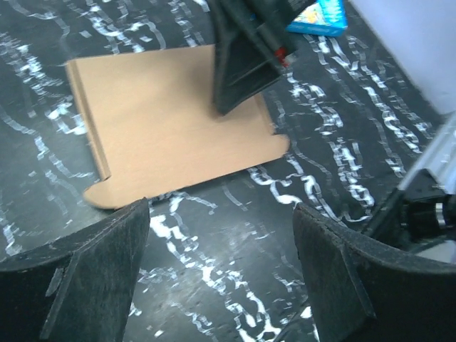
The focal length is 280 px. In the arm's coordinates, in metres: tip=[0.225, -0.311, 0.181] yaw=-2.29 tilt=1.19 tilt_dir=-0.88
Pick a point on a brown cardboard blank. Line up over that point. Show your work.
Brown cardboard blank: at (160, 139)
Where the gripper would land: (165, 232)
Gap right in the picture ≈ -0.016 m
Gap up in the picture ≈ 0.095 m
Picture right, in the arm's axes = (cos(yaw), sin(yaw)) = (cos(-2.29), sin(-2.29)) = (-0.659, -0.752)
Picture up, in the arm's axes = (-sin(yaw), cos(yaw)) = (0.752, -0.659)
Move = gap right × picture right + gap up × picture up = -0.016 × (-0.659, -0.752) + 0.095 × (0.752, -0.659) = (0.082, -0.051) m
Target = tip + move = (0.225, -0.311) + (0.082, -0.051) = (0.307, -0.362) m
Length of the move = √(0.082² + (-0.051)²) = 0.097 m
Lined up before the move (within 0.02 m)? 0.097 ≥ 0.02, so no
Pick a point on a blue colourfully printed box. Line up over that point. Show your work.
Blue colourfully printed box: at (323, 18)
Where the gripper would land: (165, 232)
Gap right in the picture ≈ 0.224 m
Gap up in the picture ≈ 0.341 m
Picture right, in the arm's axes = (cos(yaw), sin(yaw)) = (cos(-2.29), sin(-2.29)) = (-0.659, -0.752)
Picture up, in the arm's axes = (-sin(yaw), cos(yaw)) = (0.752, -0.659)
Move = gap right × picture right + gap up × picture up = 0.224 × (-0.659, -0.752) + 0.341 × (0.752, -0.659) = (0.109, -0.393) m
Target = tip + move = (0.225, -0.311) + (0.109, -0.393) = (0.334, -0.704) m
Length of the move = √(0.109² + (-0.393)²) = 0.408 m
Lined up before the move (within 0.02 m)? 0.408 ≥ 0.02, so no
